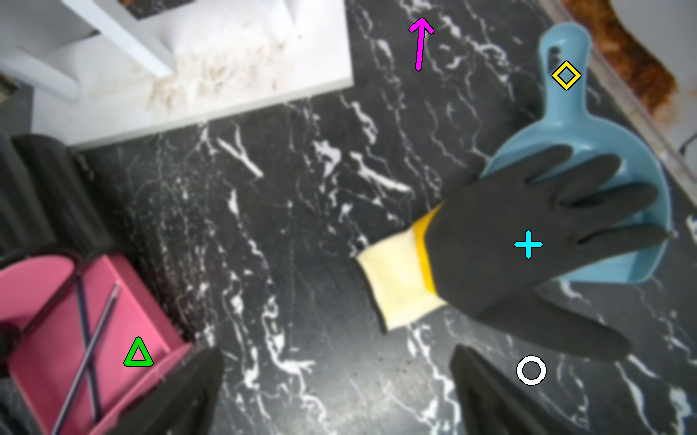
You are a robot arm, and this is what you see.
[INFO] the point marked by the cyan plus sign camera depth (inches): 8.0
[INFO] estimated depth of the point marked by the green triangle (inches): 11.3
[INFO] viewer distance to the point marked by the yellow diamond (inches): 8.2
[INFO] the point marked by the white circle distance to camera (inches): 8.5
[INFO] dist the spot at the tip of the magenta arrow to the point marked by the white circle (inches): 13.6
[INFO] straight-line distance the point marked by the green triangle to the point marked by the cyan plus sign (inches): 16.6
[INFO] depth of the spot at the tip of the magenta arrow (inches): 10.7
